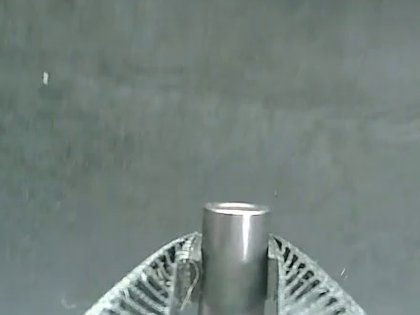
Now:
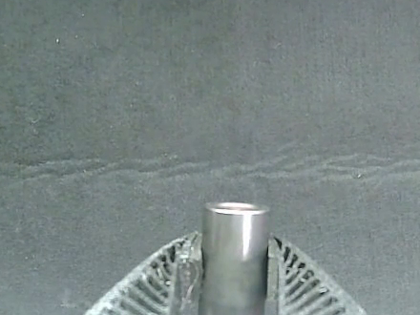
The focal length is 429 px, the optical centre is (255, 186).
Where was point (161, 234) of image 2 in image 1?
[254, 170]
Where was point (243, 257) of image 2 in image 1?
moved
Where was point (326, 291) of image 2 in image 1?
on the gripper
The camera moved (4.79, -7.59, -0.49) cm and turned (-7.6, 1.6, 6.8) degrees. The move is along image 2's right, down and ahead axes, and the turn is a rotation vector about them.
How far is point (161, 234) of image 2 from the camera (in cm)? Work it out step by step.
Same point in image 1: (254, 170)
Lens distortion: small
Corrected for the turn = (254, 170) rotated by (7.6, -1.6, -6.8) degrees = (237, 113)
Parallax in y = 113 - 234 = -121 px
Pixels from centre = 113 - 186 = -73 px
Depth = (focal length * move down - pixels from centre * move ahead) / parallax = (429 * (-7.59) - (-73) * (-0.49)) / (-121) = (-3256.11 - 35.77) / (-121) = -3291.88 / (-121) = 27.2 cm
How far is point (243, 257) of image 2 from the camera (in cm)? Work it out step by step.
Same point in image 1: it moved, so can't triangulate
Depth ~ 12.5 cm
